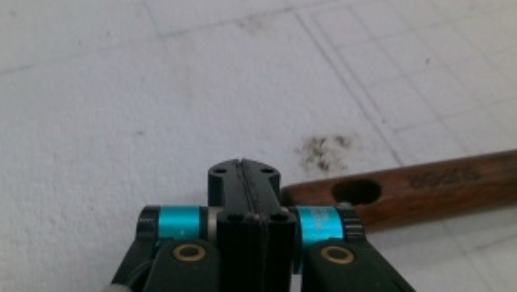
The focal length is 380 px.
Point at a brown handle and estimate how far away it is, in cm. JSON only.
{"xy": [421, 193], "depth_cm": 11.3}
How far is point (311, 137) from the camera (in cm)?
14.1
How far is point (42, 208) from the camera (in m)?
0.13
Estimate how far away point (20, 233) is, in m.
0.12
